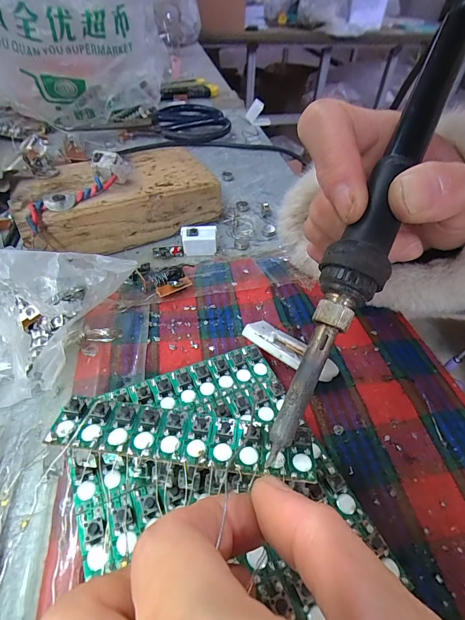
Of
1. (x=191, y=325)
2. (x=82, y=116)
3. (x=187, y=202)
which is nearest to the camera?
(x=191, y=325)

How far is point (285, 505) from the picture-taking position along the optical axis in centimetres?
8.7

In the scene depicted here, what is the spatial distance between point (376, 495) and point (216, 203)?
22.0 centimetres

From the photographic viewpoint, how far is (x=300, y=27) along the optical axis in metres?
1.381

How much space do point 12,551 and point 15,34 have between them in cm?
40.5

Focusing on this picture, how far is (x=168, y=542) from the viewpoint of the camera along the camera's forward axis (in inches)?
2.64

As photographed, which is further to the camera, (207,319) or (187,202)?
(187,202)

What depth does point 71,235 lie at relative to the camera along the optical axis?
228mm

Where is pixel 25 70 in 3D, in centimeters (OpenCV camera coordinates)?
(-20.6, -23.9, 33.6)

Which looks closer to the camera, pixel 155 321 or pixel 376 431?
pixel 376 431

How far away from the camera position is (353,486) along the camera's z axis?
14.4cm

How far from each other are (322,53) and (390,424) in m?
1.889

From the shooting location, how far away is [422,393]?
0.173m

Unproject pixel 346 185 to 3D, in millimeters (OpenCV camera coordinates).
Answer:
(40, -43, 118)

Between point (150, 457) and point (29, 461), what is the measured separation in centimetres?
7.1

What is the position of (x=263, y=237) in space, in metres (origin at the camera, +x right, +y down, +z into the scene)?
(0.025, -0.060, 0.278)

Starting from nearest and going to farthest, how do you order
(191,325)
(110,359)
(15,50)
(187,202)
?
(110,359)
(191,325)
(187,202)
(15,50)

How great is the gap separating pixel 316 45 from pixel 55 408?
1.855 meters

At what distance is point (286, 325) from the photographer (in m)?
0.203

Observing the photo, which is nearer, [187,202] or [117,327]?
[117,327]

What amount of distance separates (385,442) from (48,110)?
0.464m

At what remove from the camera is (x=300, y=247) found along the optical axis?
229 millimetres

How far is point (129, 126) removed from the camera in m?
0.408
